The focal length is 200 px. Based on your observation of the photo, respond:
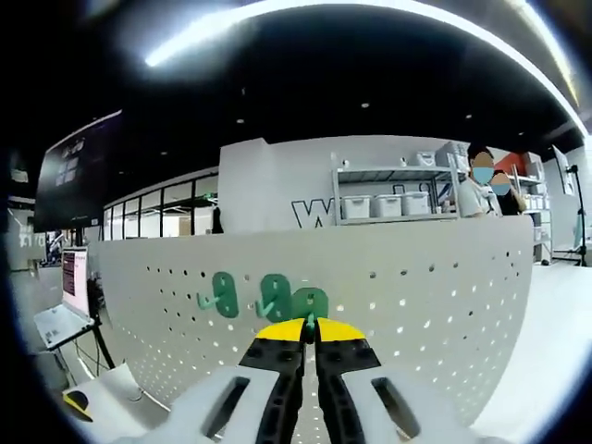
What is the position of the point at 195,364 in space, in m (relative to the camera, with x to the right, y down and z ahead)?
(-0.140, 0.173, 0.168)

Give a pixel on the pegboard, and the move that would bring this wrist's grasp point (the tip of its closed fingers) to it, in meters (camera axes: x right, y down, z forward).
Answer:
[417, 295], offset (0.078, 0.001, 0.007)

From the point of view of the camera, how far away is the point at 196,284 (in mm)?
167

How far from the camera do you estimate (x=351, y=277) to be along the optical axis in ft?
0.472

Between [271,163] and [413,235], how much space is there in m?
2.798

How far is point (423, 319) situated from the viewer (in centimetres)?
13.2

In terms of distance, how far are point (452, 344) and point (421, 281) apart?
8.7 cm

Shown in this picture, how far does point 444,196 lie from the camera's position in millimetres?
2385

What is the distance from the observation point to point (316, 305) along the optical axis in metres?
0.133

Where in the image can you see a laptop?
(60, 323)

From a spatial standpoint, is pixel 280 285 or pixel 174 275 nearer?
pixel 280 285

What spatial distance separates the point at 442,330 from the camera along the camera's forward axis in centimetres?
12.8

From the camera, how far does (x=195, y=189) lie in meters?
3.522

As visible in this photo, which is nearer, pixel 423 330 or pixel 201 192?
pixel 423 330

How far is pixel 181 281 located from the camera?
170mm

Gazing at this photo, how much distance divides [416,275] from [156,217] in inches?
205.87

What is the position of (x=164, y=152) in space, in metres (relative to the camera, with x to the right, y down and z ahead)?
(-2.538, -1.319, 2.584)

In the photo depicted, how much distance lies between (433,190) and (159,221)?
5.569m

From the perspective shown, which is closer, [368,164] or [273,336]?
[273,336]
